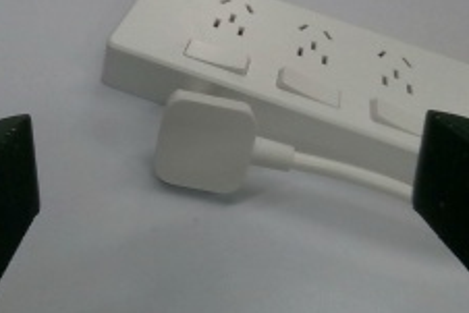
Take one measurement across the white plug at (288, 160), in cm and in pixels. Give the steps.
Real size ~ 9.8 cm
Edges: (161, 133), (404, 185)
Size in pixels = sqrt((404 - 161)**2 + (185 - 133)**2) = 249 px
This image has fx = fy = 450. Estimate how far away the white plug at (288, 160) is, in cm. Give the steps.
Distance = focal length * real size / size in pixels = 450 * 9.8 / 249 = 17.7 cm
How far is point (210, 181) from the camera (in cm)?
17.6
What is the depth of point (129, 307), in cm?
14.6
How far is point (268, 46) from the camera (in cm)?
22.2
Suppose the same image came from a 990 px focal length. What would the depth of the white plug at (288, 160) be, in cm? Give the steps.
Distance = focal length * real size / size in pixels = 990 * 9.8 / 249 = 39.0 cm
